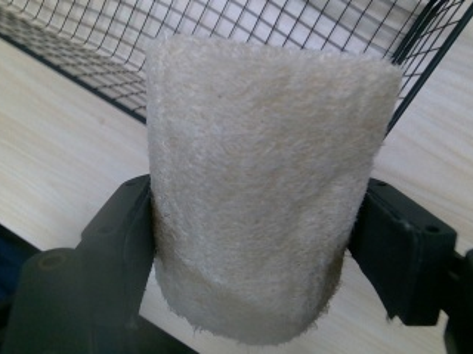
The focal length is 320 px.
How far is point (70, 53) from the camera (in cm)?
25.1
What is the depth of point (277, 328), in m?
0.078
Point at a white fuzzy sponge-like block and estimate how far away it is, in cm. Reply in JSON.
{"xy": [268, 115], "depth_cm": 5.5}
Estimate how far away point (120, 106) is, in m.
0.181
